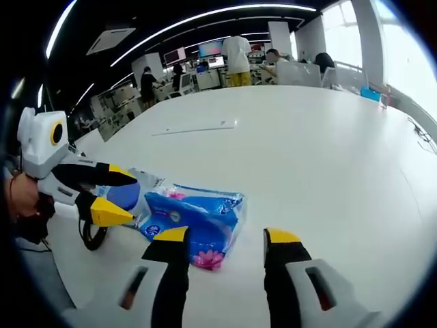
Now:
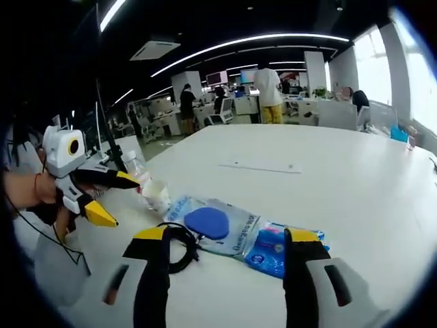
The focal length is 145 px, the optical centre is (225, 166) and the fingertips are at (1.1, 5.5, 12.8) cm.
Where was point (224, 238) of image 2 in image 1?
[132, 208]
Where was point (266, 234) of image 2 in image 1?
[157, 199]
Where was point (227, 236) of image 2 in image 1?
[135, 206]
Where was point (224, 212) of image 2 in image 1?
[138, 181]
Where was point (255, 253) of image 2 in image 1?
[152, 224]
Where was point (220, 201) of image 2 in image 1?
[136, 170]
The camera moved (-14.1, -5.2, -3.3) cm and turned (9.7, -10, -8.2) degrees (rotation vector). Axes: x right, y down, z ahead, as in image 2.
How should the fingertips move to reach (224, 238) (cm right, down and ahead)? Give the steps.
Match in image 1: (132, 208)
Lens distortion: too large to triangulate
Depth by eye ≈ 26.3 cm
Right of the camera ≈ -0.2 cm
Down from the camera ≈ 14.3 cm
From the fingertips = (right, down, depth) - fingertips = (-0.2, 14.3, 26.3) - (1.1, 5.5, 12.8) = (-1.3, 8.8, 13.5) cm
Is that point where the fingertips would close? no
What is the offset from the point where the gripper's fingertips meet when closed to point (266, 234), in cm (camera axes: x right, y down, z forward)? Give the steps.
Match in image 1: (157, 199)
Lens distortion: too large to triangulate
Depth by eye ≈ 21.5 cm
Right of the camera ≈ 6.9 cm
Down from the camera ≈ 11.4 cm
From the fingertips = (right, down, depth) - fingertips = (6.9, 11.4, 21.5) - (1.1, 5.5, 12.8) = (5.8, 5.9, 8.7) cm
Is that point where the fingertips would close? no
